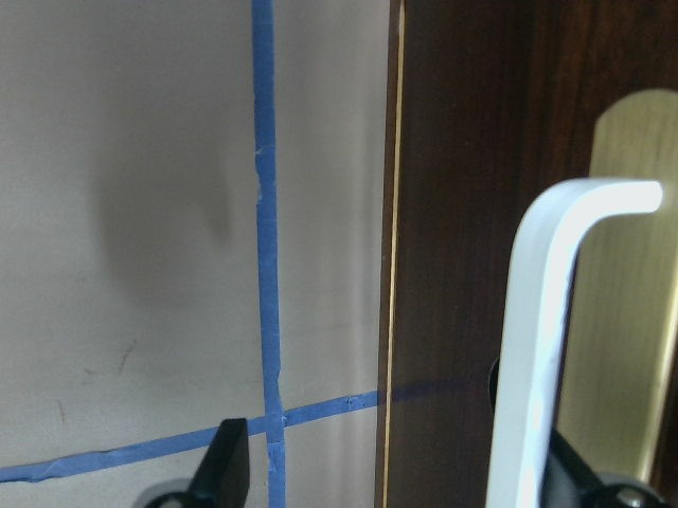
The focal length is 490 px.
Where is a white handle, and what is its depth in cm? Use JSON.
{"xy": [554, 227], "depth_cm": 11.2}
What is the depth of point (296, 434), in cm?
27.9
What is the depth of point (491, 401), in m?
0.199
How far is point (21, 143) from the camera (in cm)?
20.0
